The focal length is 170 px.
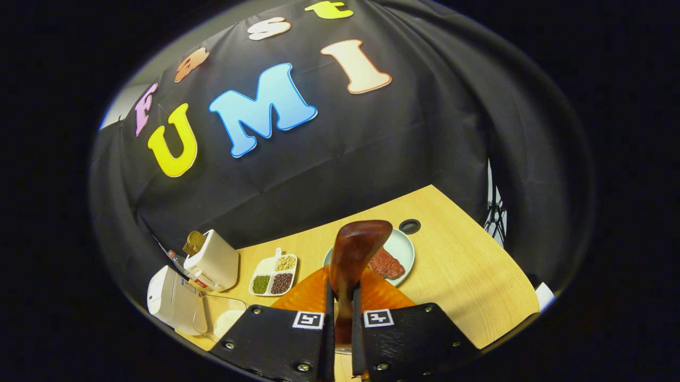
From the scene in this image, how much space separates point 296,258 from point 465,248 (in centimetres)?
40.8

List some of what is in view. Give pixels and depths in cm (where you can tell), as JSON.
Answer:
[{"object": "pale plate", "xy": [405, 249], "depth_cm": 31.0}, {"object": "wooden spoon", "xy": [355, 260], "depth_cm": 8.4}, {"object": "clear container", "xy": [223, 318]}, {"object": "white holder", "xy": [212, 261], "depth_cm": 37.0}]

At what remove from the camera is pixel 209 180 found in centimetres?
54.3

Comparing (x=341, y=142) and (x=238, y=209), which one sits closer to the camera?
(x=341, y=142)

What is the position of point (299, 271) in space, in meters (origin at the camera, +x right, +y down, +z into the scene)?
(-0.105, 0.225, 0.393)

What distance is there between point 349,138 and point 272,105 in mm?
308

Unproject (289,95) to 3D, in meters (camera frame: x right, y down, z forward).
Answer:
(-0.177, -0.394, 0.481)

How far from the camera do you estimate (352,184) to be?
61.2 cm

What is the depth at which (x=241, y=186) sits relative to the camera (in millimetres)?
582

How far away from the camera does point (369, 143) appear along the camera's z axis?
1.805ft

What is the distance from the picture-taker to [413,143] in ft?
1.77

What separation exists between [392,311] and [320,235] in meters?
0.45

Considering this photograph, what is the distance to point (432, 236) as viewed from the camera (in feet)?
1.06

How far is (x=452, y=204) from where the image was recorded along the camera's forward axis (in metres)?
0.37

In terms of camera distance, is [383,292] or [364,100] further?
[364,100]

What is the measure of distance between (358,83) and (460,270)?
66.5 cm

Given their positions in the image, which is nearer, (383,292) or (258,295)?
(383,292)

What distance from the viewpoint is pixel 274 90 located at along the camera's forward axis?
0.46 meters
